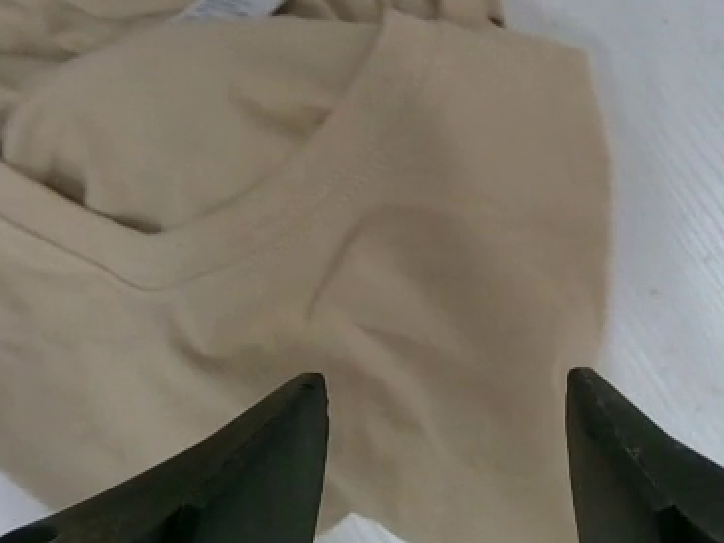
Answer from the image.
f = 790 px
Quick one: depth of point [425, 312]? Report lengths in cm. Point [425, 312] sits about 23.8 cm away.
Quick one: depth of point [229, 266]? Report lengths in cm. Point [229, 266] sits about 24.5 cm away.
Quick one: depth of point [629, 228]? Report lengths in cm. Point [629, 228] sits about 26.4 cm away.
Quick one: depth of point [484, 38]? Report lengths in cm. Point [484, 38] sits about 23.4 cm away.
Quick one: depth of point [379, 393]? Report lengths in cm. Point [379, 393] sits about 24.2 cm away.
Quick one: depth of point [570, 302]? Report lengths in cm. Point [570, 302] sits about 24.0 cm away.
